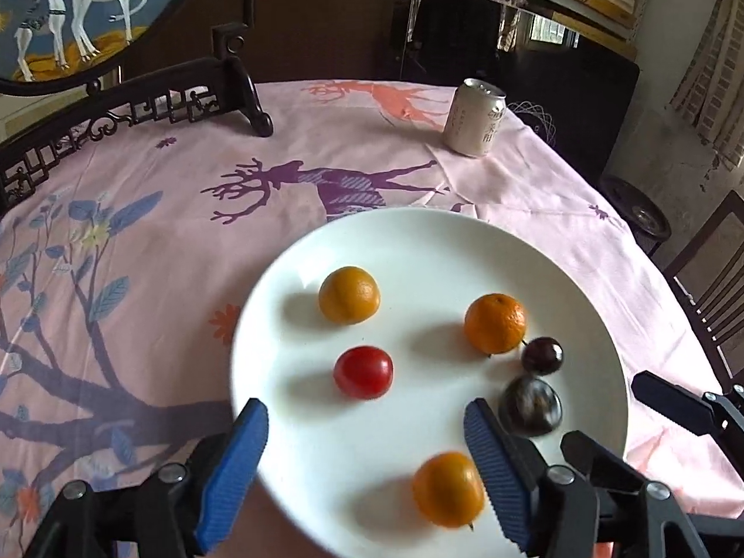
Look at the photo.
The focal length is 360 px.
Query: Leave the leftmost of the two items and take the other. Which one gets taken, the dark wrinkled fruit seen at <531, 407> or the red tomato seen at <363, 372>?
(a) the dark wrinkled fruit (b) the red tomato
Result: a
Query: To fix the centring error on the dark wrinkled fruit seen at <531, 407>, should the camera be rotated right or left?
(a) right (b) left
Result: a
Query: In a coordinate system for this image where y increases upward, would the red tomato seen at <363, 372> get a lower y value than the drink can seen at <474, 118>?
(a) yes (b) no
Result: a
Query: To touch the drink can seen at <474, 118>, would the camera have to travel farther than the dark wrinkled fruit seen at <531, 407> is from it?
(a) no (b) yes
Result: b
